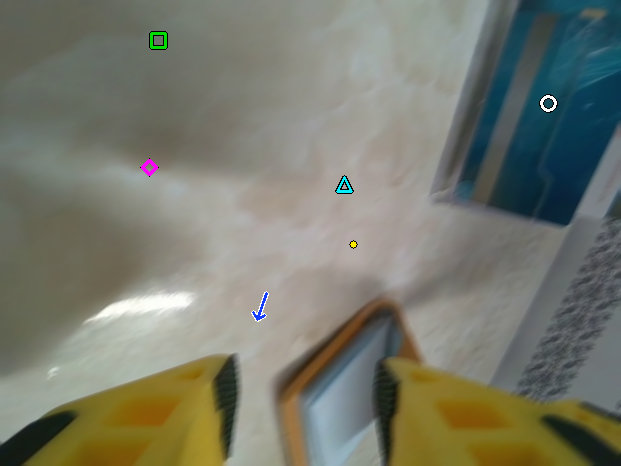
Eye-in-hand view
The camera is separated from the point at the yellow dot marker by 0.164 meters.
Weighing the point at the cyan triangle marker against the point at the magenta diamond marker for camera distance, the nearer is the point at the magenta diamond marker.
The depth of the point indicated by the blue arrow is 0.138 meters.
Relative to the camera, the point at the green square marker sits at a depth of 0.078 meters.
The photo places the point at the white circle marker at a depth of 0.165 meters.
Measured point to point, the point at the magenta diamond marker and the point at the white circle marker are 0.168 meters apart.
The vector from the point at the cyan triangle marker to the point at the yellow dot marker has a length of 0.032 meters.
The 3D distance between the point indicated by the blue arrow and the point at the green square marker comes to 0.094 meters.
